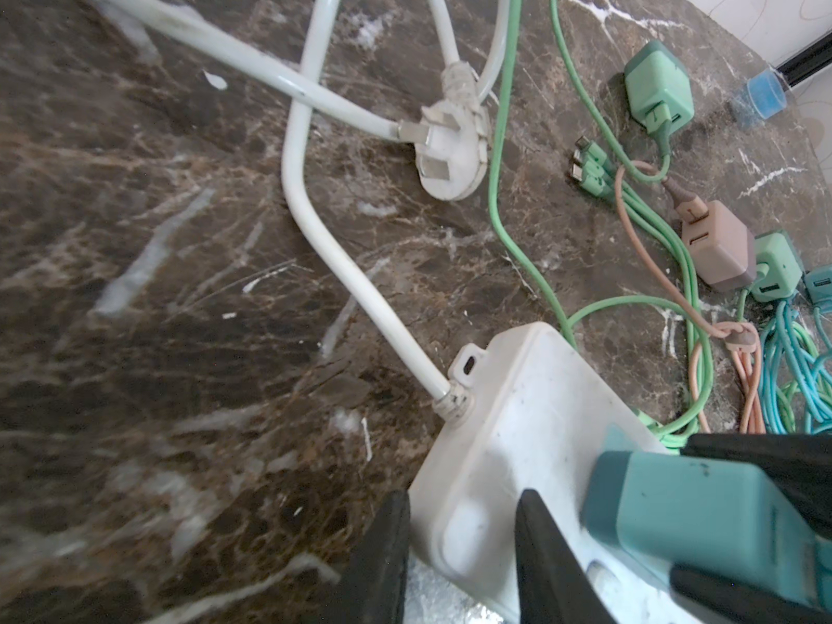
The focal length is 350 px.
- I'd like the distance from the camera to the white power strip at pixel (537, 423). Roughly is fine.
- 0.11 meters.
- In this image, is the teal plug at pixel (659, 85) narrower than 0.07 meters? Write 1 for yes and 0 for no.
- 1
- Straight-line distance, the teal plug at pixel (659, 85) to the white power strip at pixel (537, 423)? Roughly is fine.
- 0.23 meters.
